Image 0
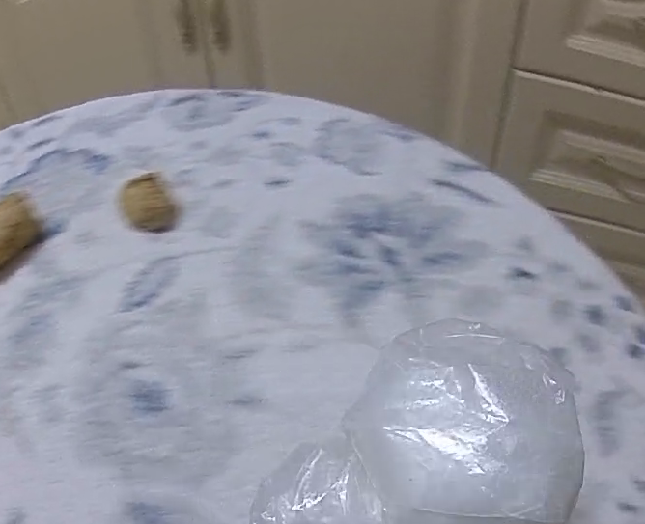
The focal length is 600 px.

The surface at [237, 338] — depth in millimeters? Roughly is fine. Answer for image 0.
244 millimeters
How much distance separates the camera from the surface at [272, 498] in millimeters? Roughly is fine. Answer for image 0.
101 millimeters
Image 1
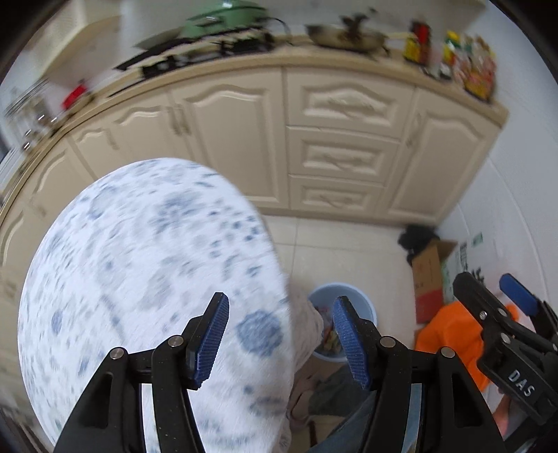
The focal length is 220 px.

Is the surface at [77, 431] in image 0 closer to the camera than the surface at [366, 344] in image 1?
No
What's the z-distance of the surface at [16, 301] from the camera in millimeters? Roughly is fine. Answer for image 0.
269 millimeters
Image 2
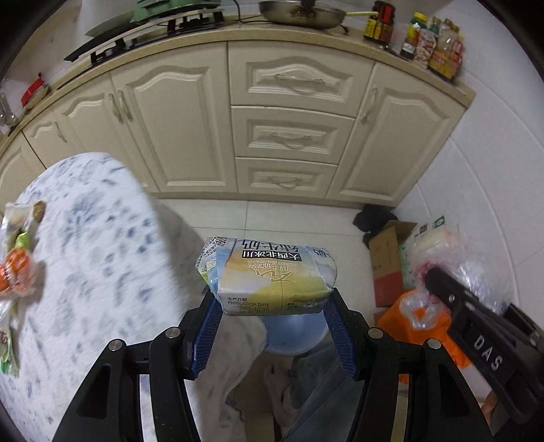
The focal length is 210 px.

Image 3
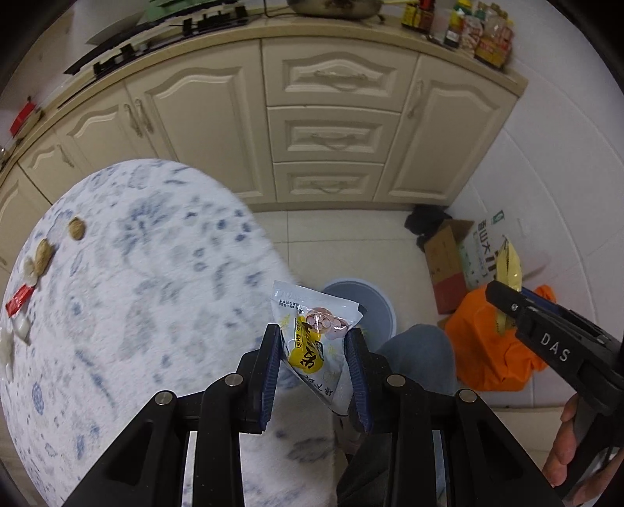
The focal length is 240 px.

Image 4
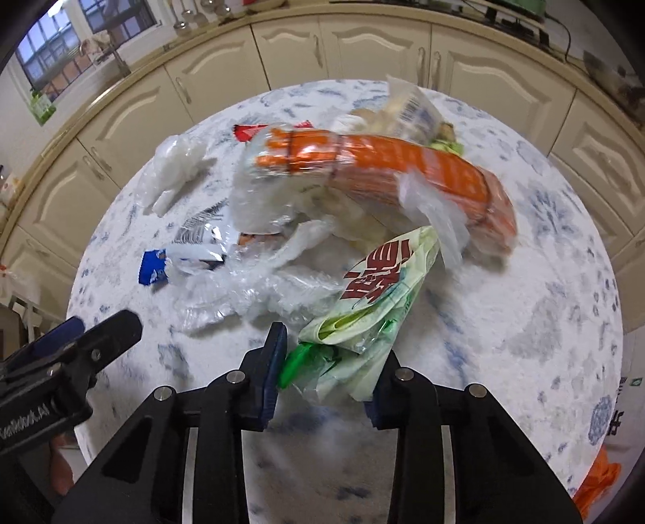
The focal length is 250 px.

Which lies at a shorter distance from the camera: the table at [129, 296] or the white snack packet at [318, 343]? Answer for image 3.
The white snack packet
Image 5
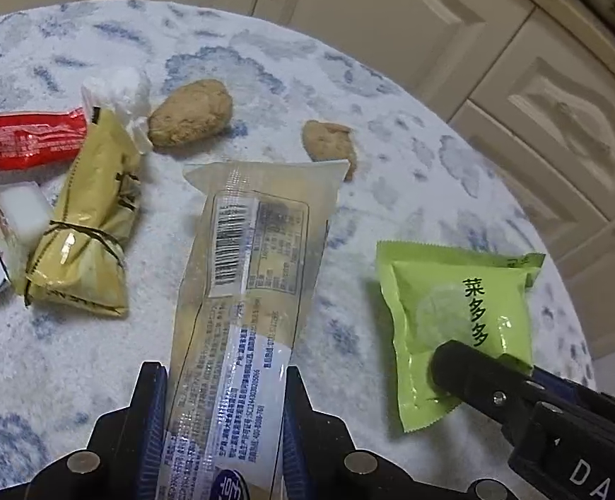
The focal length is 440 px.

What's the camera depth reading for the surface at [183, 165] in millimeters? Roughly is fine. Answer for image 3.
216 millimeters
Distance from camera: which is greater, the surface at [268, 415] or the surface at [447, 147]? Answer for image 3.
The surface at [447, 147]
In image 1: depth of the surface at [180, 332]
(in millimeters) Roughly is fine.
177 millimeters
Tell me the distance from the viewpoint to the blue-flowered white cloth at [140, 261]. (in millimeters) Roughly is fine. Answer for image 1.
219 millimeters
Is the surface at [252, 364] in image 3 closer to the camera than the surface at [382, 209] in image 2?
Yes
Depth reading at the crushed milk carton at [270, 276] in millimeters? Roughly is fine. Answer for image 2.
98 millimeters
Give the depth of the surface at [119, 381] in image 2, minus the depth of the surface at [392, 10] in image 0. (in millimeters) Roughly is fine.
-667 millimeters
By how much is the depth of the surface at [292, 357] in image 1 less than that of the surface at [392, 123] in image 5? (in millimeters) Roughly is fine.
132 millimeters
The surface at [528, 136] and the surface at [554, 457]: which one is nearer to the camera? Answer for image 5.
The surface at [554, 457]
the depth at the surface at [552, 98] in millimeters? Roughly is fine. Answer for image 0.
739 millimeters
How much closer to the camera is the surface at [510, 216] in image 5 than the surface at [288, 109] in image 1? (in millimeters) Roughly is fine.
294 millimeters
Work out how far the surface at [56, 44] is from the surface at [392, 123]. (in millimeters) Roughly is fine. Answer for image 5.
230 millimeters
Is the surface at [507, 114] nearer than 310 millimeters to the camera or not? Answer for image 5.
No
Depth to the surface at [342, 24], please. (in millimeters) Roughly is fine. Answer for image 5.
682 millimeters
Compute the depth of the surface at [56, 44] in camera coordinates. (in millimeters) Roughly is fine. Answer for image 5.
225 millimeters
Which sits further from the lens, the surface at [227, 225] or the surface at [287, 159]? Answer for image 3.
The surface at [287, 159]
